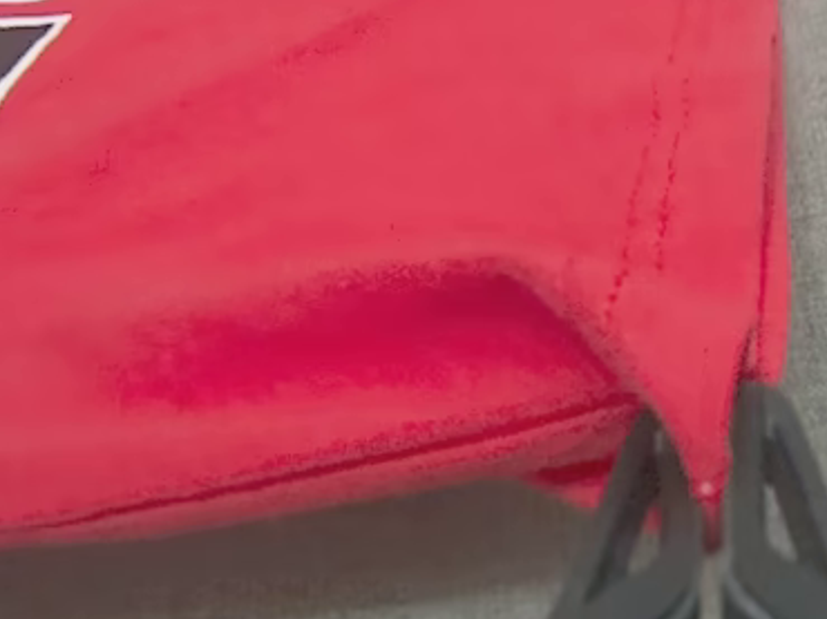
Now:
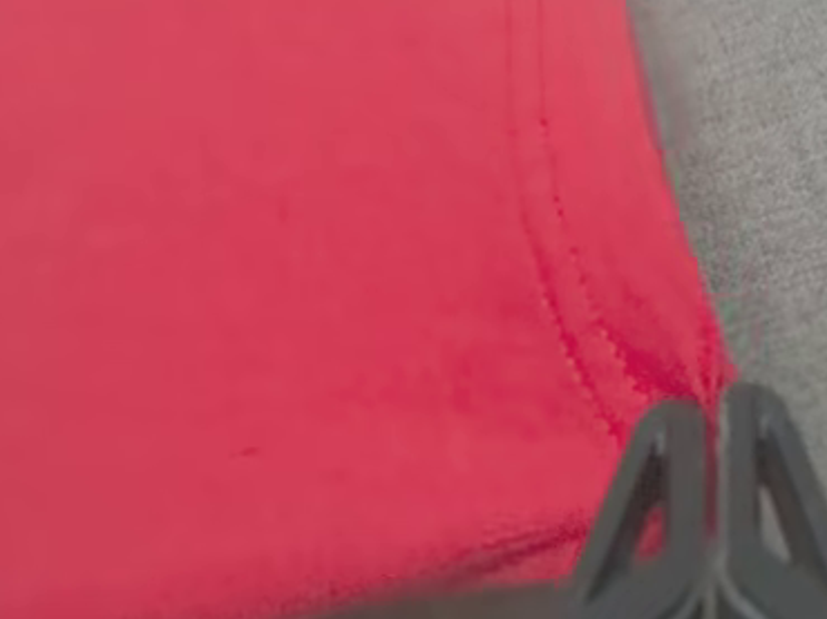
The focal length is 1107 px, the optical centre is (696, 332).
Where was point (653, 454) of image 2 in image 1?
on the gripper
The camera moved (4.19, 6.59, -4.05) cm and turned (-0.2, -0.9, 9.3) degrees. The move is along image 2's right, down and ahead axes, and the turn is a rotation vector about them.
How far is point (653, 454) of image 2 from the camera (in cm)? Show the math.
Same point in image 1: it moves with the camera, so can't triangulate
Estimated depth ~ 9.8 cm
